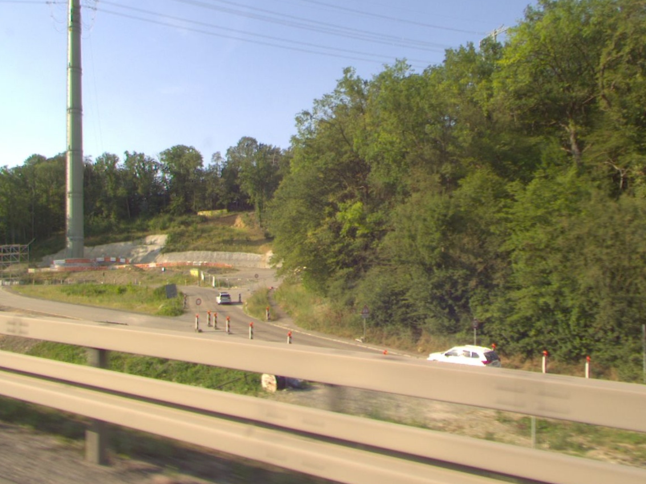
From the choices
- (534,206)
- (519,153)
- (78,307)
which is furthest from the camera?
(78,307)

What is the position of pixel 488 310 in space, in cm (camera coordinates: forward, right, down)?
(3719, 1108, 440)

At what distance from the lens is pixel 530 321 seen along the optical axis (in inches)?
1367

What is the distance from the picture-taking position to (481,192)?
4002 cm

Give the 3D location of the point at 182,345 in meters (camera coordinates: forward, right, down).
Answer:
(44.50, -11.03, 7.86)

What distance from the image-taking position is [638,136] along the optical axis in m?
44.3

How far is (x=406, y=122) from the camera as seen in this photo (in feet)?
167

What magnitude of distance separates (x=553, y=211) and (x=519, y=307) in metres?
6.43

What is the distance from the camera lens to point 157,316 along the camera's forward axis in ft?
203

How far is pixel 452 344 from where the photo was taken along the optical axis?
39589 millimetres

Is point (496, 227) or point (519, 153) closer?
point (496, 227)

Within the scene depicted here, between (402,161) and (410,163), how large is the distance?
9102mm

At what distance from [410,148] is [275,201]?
20.7m

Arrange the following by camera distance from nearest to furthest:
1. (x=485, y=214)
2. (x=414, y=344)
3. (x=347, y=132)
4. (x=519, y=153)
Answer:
(x=485, y=214) < (x=414, y=344) < (x=519, y=153) < (x=347, y=132)

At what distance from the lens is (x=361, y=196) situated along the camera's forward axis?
178 feet

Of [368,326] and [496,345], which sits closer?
[496,345]

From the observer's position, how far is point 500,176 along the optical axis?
47906 mm

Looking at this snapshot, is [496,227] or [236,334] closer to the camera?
[496,227]

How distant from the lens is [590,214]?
32.3 m

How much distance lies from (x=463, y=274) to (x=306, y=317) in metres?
21.1

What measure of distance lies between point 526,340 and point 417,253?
39.0 ft

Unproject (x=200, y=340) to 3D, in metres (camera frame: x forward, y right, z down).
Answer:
(46.18, -9.98, 7.80)

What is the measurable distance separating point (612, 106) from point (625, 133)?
7.54 ft
